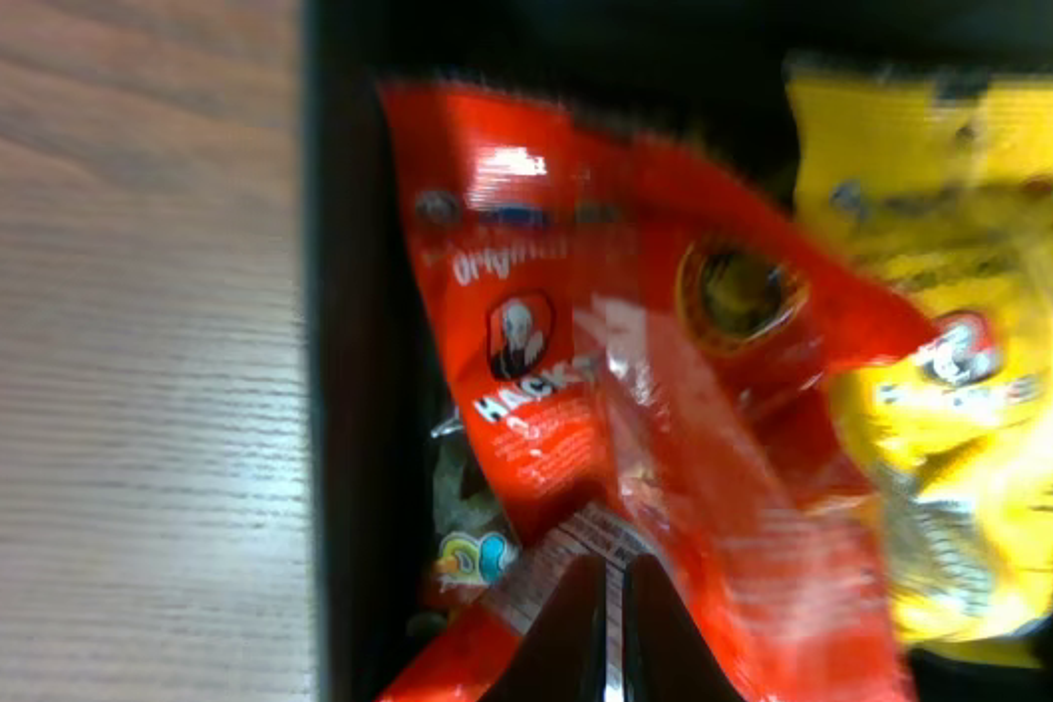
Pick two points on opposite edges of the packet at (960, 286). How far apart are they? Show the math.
Physical size: about 13.4 cm
Edges: (941, 641), (972, 75)
Size in the image = sqrt((972 - 941)^2 + (641 - 75)^2) = 567 px
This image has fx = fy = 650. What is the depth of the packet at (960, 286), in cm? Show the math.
Depth = focal length * physical size / size in the image = 650 * 13.4 / 567 = 15.4 cm
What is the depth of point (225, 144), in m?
0.16
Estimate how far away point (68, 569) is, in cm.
17.7
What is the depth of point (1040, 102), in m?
0.15
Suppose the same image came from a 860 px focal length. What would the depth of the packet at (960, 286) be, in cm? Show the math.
Depth = focal length * physical size / size in the image = 860 * 13.4 / 567 = 20.3 cm
